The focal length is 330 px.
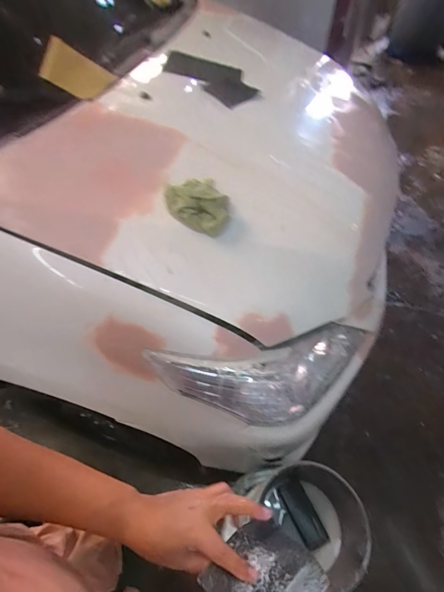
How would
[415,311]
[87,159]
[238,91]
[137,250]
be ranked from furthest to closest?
[415,311], [238,91], [87,159], [137,250]

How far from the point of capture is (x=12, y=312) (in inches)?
25.69

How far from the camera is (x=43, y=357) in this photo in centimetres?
69.7

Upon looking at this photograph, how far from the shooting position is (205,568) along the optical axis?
373 mm

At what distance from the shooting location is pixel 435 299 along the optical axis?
76.52 inches

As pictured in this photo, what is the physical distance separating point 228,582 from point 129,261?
1.514ft

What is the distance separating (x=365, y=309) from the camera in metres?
0.825

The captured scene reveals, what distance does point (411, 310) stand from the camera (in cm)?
188.4

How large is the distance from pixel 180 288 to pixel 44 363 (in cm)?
35.2

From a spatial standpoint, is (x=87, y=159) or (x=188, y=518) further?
(x=87, y=159)

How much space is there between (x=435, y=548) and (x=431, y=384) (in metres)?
0.682

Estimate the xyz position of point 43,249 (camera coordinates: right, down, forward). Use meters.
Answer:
(-0.301, -0.079, 0.558)

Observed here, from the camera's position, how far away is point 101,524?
0.381m

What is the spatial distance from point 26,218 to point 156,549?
21.07 inches

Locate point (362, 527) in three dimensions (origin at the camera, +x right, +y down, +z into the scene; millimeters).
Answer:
(288, 475, 679)

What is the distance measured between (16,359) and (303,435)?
2.263 feet

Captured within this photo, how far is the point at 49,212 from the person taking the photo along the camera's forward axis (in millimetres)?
563

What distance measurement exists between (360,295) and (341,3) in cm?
236.8

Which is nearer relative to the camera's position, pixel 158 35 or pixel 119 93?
pixel 119 93

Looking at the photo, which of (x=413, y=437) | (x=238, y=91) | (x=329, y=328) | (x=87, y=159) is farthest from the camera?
(x=413, y=437)

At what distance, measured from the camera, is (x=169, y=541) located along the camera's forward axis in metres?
0.374

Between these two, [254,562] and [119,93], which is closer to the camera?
[254,562]

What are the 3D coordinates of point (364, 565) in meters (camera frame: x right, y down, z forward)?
(0.272, 0.514, 0.631)
